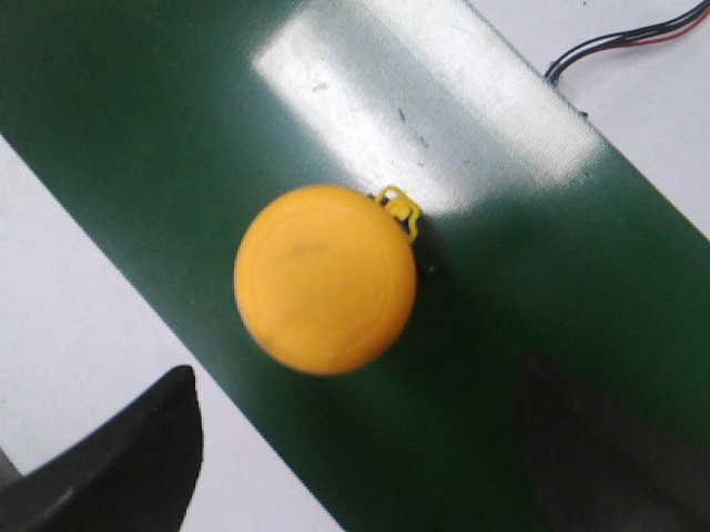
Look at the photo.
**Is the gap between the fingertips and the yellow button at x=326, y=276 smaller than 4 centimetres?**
yes

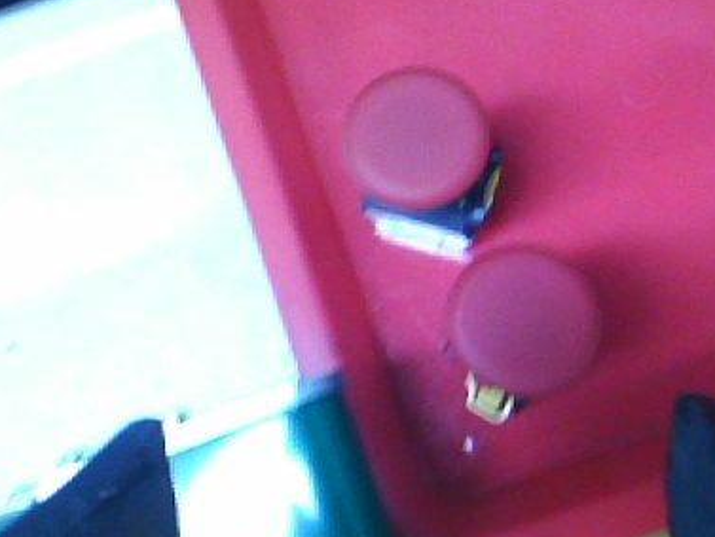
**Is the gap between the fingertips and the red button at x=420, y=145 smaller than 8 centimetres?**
no

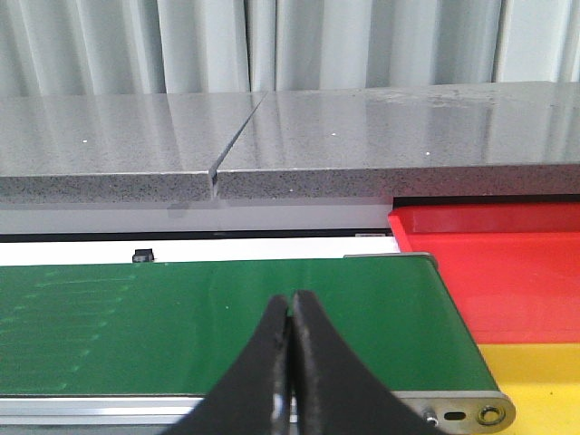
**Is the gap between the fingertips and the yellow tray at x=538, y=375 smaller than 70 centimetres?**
yes

